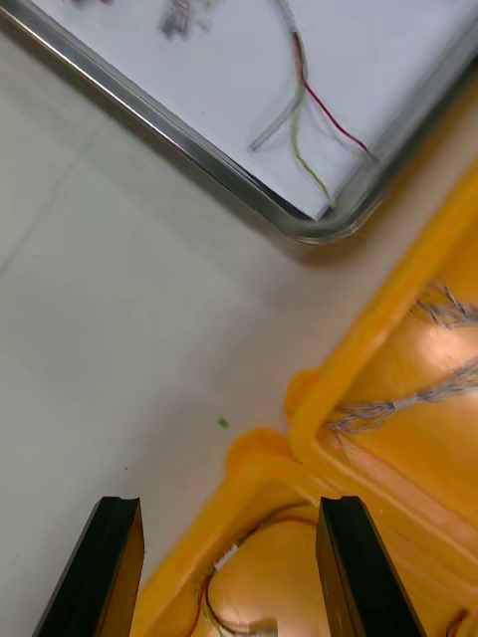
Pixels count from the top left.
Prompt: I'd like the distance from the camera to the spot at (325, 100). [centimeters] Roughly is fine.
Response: Around 27 centimeters

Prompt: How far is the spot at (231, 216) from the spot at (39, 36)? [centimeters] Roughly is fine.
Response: Around 17 centimeters

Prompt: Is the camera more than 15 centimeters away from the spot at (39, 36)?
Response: Yes

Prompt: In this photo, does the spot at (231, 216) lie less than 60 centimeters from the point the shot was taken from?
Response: Yes

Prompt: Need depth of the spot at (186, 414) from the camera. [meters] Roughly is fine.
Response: Around 0.28 meters

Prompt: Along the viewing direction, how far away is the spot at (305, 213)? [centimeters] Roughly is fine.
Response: Around 28 centimeters

